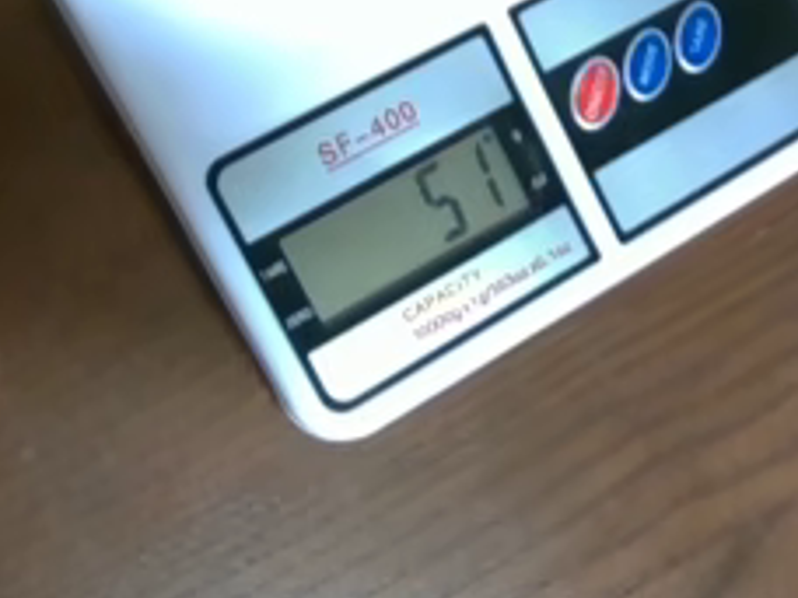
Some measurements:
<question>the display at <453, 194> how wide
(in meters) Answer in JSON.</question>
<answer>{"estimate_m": 0.019}</answer>
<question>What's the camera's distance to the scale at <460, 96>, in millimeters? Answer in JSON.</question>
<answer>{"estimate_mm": 232}</answer>
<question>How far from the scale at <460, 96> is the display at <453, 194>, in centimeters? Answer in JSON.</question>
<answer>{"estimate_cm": 2.0}</answer>
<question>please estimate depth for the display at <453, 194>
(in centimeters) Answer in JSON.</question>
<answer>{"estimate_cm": 23.1}</answer>
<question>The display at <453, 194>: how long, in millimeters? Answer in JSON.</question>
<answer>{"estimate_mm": 51}</answer>
